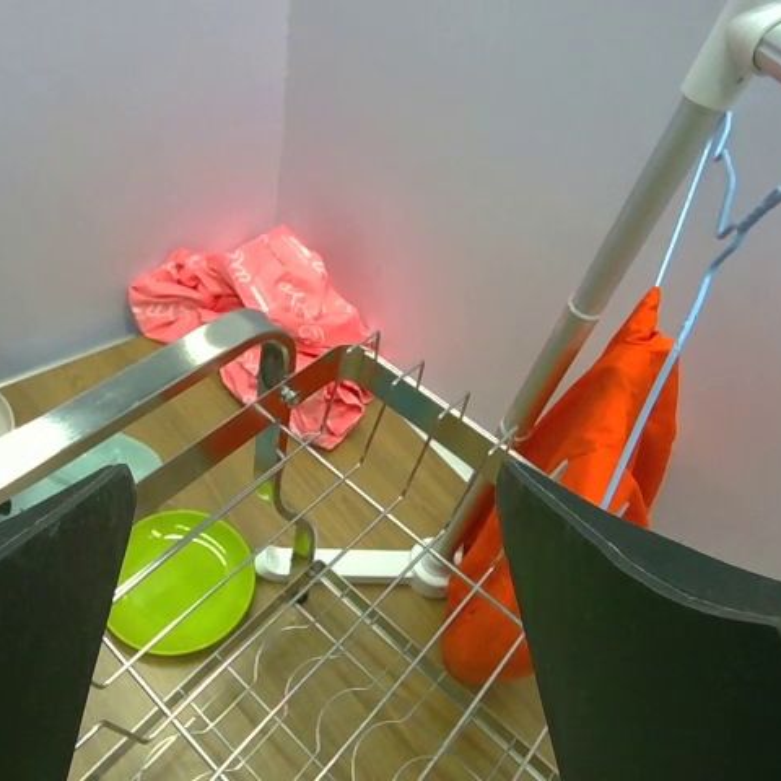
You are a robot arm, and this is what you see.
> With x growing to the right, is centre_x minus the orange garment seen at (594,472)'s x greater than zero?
No
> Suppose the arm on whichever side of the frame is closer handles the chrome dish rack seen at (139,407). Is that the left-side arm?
Yes
